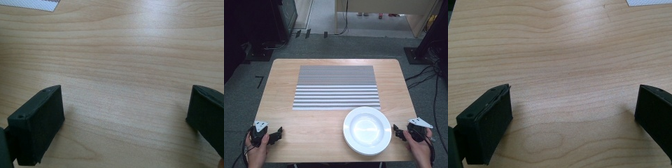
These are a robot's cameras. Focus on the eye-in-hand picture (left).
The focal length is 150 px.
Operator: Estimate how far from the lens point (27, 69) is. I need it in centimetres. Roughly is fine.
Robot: ~12 centimetres
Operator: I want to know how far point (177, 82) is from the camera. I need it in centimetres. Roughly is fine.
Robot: ~11 centimetres
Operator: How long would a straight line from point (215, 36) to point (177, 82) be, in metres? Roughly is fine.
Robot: ~0.07 metres
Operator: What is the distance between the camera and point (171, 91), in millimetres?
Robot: ~112 millimetres
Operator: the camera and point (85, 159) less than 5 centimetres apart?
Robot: no
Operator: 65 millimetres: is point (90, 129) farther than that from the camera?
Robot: yes
